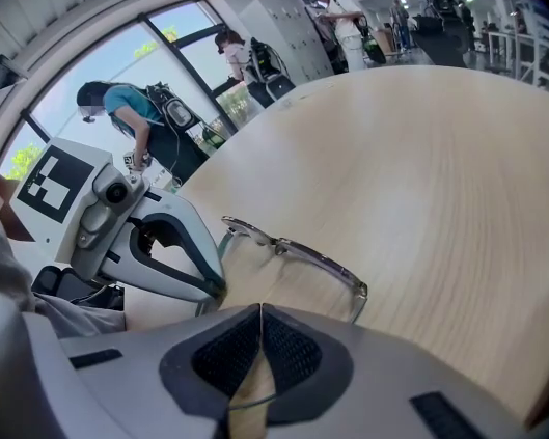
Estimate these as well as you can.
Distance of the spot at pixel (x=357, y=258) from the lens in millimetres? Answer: 108
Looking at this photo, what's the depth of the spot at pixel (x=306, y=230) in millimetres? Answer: 145
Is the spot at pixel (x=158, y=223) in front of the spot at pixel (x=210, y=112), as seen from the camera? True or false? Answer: true
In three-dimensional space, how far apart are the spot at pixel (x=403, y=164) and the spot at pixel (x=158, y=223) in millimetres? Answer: 255
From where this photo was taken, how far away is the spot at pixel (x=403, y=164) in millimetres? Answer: 136
